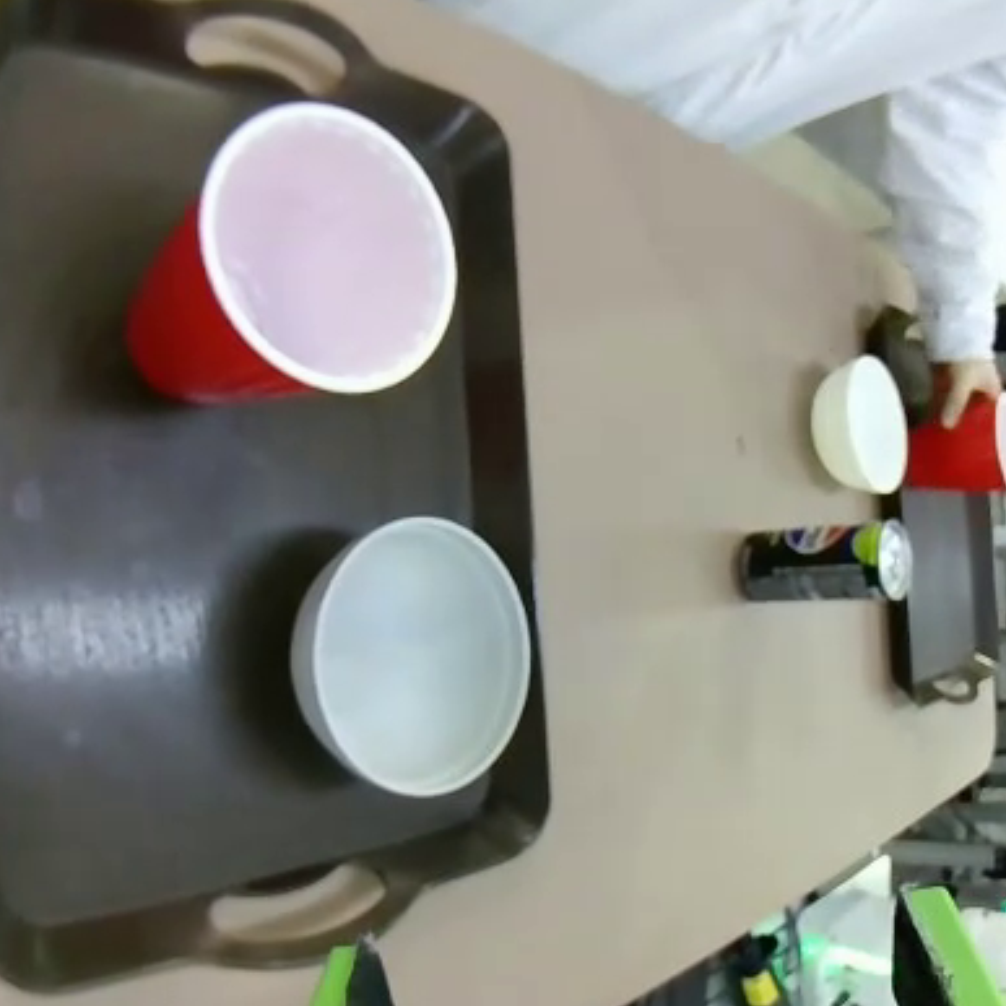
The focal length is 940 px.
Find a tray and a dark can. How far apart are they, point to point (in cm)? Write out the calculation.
Tray: at (136, 544), depth ≈ 34.8 cm
Dark can: at (840, 560), depth ≈ 61.0 cm
Difference in the image plane ≈ 35.0 cm
Depth difference = 61.0 - 34.8 = 26.2 cm
Total distance = sqrt(difference in the image plane^2 + depth difference^2) = sqrt(35.0^2 + 26.2^2) = 43.7 cm
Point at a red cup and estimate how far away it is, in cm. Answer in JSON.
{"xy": [978, 456], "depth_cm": 84.6}
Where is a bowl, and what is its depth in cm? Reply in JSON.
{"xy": [412, 635], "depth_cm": 42.7}
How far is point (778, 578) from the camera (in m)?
0.647
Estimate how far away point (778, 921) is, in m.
1.006
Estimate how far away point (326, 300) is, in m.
0.349
